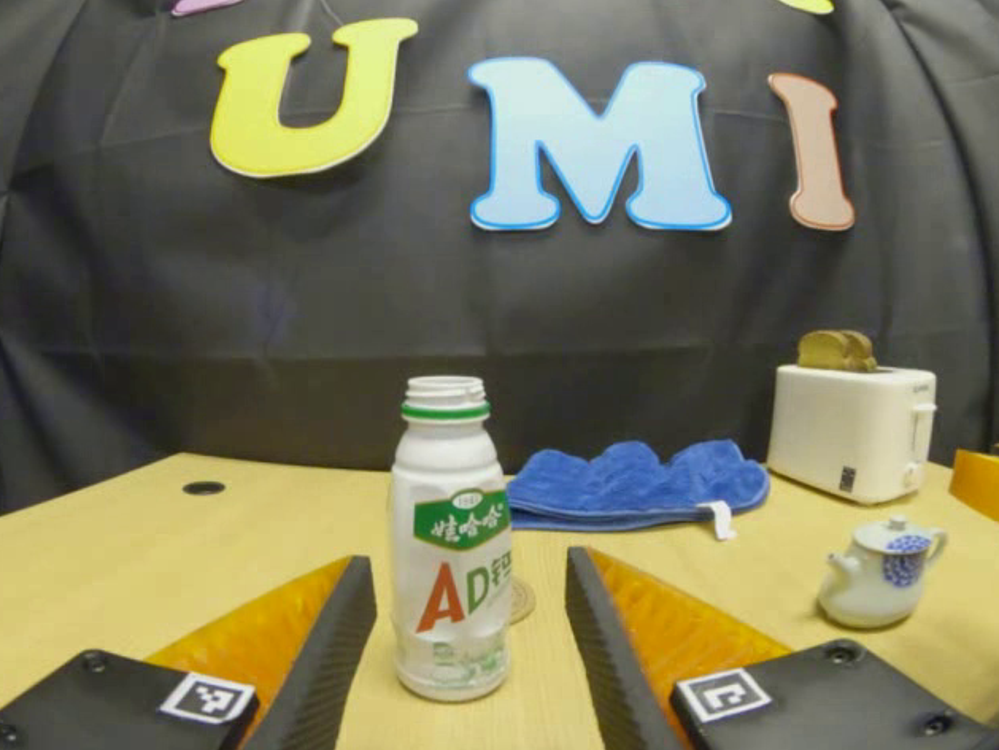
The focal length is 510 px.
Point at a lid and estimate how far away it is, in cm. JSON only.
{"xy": [442, 396], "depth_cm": 22.5}
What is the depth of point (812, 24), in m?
0.673
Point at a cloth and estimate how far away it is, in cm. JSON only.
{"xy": [626, 491], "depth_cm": 50.3}
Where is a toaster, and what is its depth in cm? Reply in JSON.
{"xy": [852, 415], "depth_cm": 45.9}
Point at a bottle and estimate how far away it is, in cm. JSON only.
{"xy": [450, 507], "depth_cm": 20.9}
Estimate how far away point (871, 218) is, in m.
0.662
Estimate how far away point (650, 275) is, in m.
0.669
